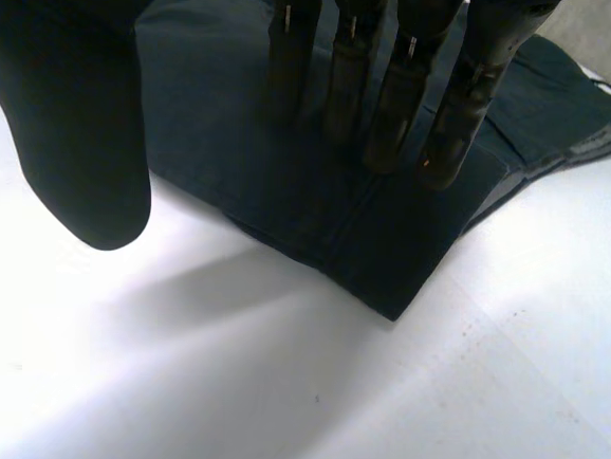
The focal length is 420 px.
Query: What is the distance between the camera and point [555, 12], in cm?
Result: 60.8 centimeters.
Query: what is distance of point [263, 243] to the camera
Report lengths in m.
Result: 0.347 meters.
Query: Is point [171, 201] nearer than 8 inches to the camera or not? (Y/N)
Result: N.
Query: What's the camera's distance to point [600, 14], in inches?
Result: 22.5 inches.
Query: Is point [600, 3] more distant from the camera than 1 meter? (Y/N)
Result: N.
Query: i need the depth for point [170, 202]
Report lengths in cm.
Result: 35.1 centimeters.
